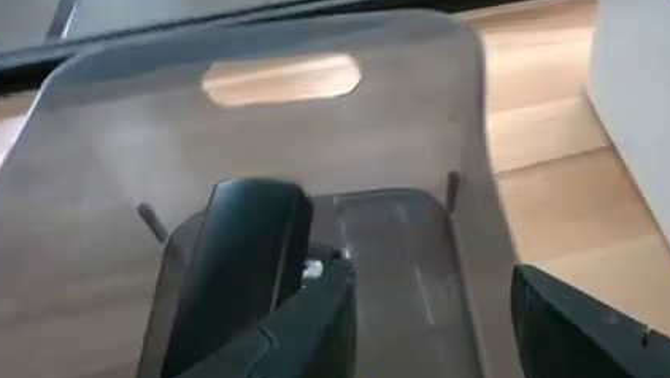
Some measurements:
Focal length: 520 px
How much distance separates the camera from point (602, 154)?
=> Depth: 235mm.
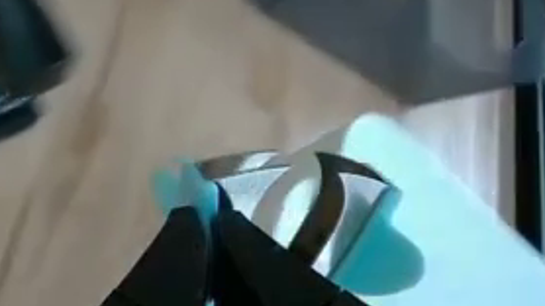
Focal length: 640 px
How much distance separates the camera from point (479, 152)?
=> Depth: 514mm.
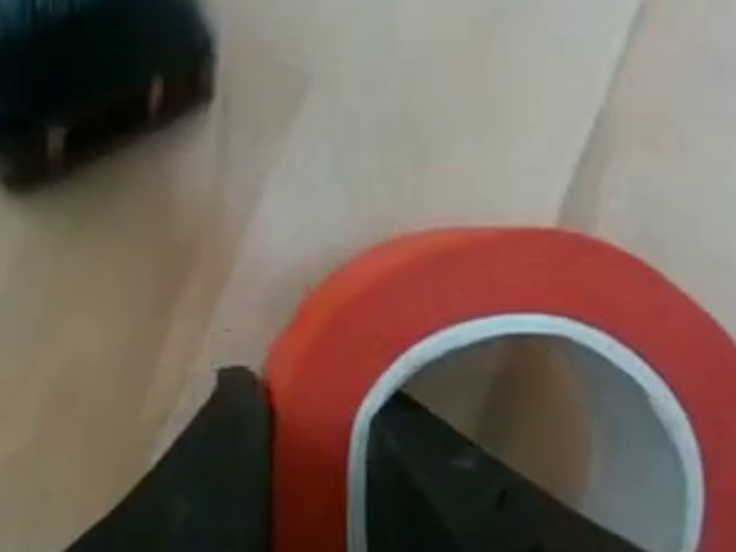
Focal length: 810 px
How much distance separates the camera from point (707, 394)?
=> Depth: 110mm.
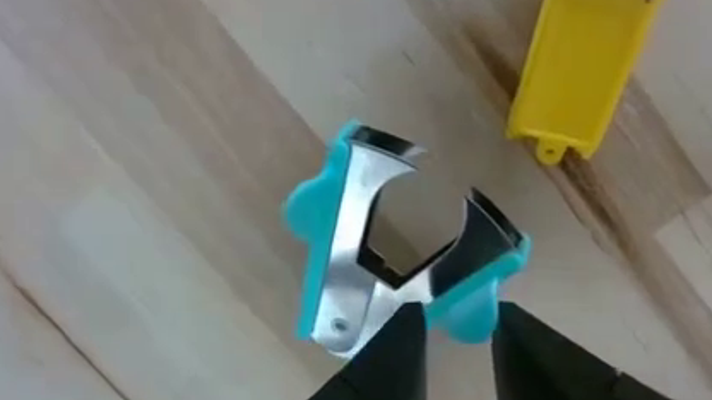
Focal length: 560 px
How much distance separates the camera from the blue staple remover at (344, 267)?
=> Depth: 117mm.
